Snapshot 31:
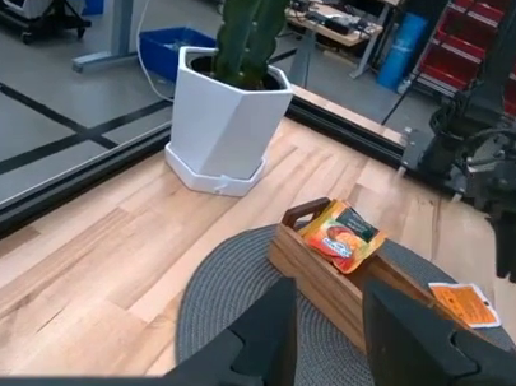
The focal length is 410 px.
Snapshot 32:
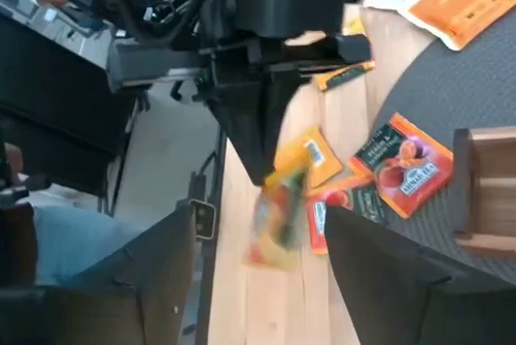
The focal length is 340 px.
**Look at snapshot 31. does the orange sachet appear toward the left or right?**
right

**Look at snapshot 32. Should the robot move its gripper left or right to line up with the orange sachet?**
right

